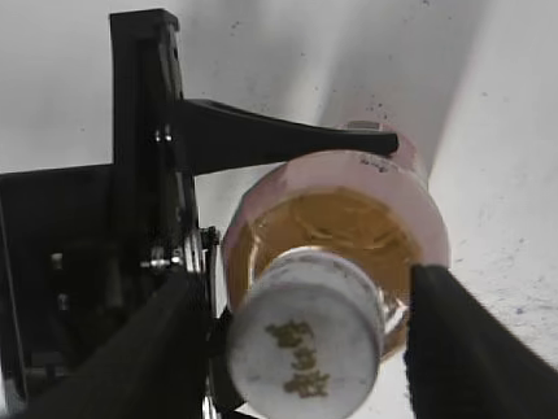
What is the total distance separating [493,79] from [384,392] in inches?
7.01

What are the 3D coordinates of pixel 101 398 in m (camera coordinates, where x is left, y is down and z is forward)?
(0.021, 0.023, 0.080)

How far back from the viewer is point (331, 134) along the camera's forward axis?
0.203 metres

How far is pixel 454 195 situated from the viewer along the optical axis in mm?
323

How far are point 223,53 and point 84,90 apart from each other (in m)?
0.080

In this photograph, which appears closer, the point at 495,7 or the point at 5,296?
the point at 5,296

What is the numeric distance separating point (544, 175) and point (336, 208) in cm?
19.5

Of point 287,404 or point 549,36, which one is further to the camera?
point 549,36

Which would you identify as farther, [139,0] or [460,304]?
[139,0]

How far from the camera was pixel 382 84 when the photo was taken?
318 mm

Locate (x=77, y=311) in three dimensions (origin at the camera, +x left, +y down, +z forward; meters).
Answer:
(0.058, 0.029, 0.190)

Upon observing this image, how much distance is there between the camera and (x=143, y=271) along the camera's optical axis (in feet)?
0.637

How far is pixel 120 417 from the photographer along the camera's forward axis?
0.247 feet

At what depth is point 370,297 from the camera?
0.123 m

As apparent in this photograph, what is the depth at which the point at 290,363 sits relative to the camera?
4.65 inches

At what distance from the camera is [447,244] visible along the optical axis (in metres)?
0.174

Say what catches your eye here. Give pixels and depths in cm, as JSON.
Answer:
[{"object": "cap", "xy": [305, 344], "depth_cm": 11.7}]

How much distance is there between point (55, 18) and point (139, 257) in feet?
0.675
